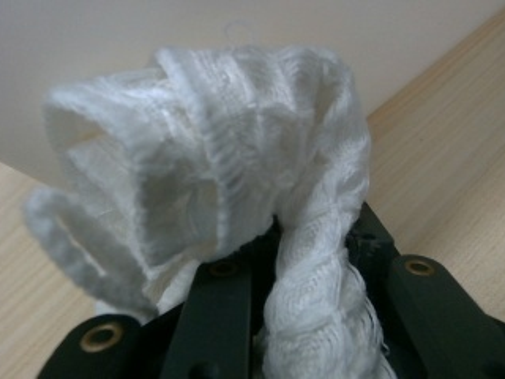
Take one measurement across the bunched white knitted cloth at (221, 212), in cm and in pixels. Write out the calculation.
True span ≈ 7.0 cm
Opposite edges: (26, 212), (359, 212)
Span in the image = 359 - 26 = 333 px
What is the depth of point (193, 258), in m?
0.076
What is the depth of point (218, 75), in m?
0.064
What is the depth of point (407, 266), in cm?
7.4
